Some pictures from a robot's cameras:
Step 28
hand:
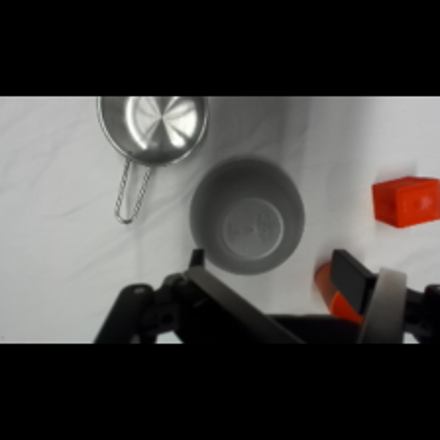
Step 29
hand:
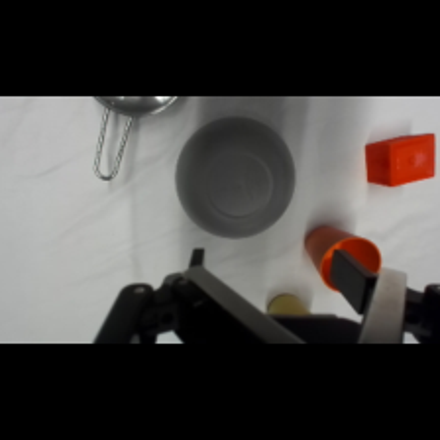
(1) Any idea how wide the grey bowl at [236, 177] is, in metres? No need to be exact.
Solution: About 0.16 meters.
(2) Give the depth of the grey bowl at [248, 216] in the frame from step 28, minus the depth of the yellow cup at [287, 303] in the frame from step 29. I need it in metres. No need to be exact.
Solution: -0.07 meters.
